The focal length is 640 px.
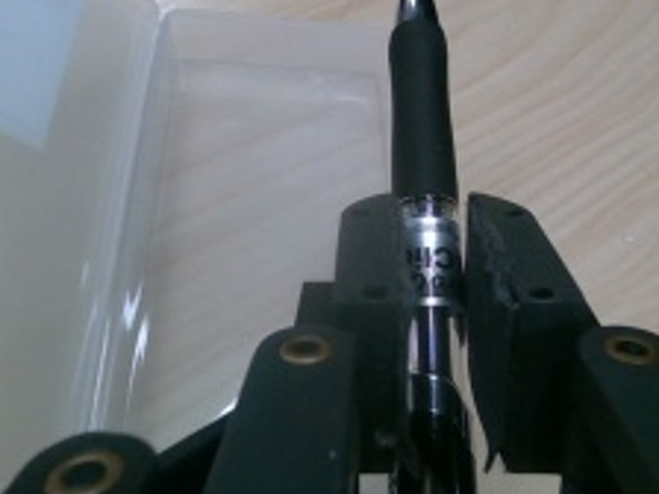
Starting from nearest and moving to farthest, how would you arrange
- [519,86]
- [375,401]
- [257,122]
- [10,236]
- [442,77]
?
[375,401], [442,77], [10,236], [257,122], [519,86]

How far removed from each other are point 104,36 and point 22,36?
2.5 cm

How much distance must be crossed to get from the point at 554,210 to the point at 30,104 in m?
0.149

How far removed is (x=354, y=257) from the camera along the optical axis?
88mm

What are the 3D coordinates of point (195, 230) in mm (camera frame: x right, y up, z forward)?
(-37, 5, 179)

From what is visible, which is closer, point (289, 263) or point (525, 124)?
point (289, 263)

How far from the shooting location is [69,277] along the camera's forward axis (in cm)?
15.0

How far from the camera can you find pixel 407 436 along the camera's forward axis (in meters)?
0.084

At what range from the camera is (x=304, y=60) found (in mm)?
209

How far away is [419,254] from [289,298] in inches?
3.23

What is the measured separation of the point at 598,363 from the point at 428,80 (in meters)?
0.065

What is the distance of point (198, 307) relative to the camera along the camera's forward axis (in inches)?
6.64

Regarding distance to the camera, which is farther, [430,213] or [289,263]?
[289,263]

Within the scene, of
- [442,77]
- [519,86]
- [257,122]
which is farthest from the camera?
[519,86]

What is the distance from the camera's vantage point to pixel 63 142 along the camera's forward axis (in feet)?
0.504

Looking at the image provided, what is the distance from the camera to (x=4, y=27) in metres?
0.147

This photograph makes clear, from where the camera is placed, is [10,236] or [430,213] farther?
[10,236]

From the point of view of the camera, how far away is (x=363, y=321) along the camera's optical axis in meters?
0.079

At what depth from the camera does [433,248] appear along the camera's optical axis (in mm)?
95

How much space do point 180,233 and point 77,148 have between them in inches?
1.39

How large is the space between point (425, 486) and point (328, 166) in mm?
126

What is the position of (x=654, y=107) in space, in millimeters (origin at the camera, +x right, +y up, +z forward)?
(121, 52, 226)

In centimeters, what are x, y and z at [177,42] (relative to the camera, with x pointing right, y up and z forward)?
(-4.8, 6.5, 20.1)
